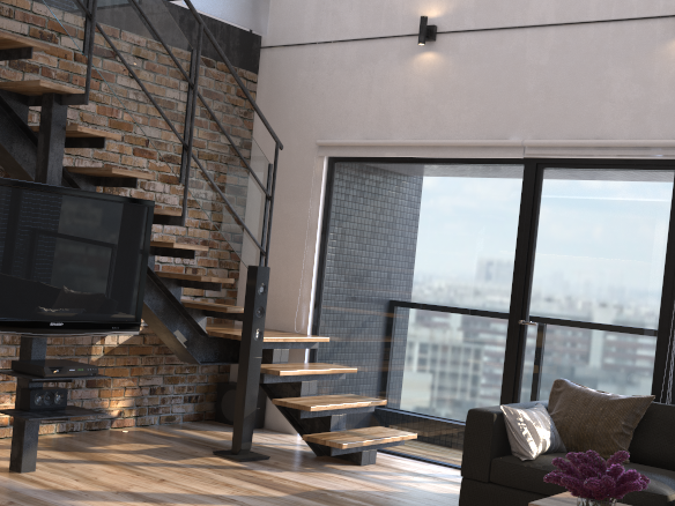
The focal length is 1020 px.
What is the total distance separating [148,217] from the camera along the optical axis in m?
5.69

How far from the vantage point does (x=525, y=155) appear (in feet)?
21.5

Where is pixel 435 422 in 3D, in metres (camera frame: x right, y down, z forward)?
(0.65, 1.13, 6.86)

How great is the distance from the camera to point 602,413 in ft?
17.9

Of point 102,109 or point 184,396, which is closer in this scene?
point 102,109

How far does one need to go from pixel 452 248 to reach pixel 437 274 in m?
0.20

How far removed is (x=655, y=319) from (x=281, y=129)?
3082 mm

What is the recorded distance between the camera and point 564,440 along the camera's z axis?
551cm

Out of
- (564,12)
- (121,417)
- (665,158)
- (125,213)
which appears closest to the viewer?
(125,213)

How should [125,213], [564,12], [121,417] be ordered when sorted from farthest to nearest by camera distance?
[121,417]
[564,12]
[125,213]

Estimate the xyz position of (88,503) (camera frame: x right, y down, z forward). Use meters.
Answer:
(-1.19, 1.20, 4.80)

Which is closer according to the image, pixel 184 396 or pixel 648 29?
pixel 648 29

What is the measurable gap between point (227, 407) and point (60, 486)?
2.57 metres

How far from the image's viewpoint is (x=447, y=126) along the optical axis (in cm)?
690

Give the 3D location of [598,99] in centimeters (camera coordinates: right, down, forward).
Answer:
(157, -92, 632)

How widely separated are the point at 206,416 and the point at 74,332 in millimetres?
2475

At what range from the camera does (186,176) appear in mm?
5861

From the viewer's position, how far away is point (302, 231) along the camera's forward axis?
24.7 feet

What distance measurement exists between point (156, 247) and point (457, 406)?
2226 millimetres

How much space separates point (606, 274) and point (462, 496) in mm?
1799

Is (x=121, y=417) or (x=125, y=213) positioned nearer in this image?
(x=125, y=213)

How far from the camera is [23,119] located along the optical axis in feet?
18.0

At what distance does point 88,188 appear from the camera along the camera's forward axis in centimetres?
587
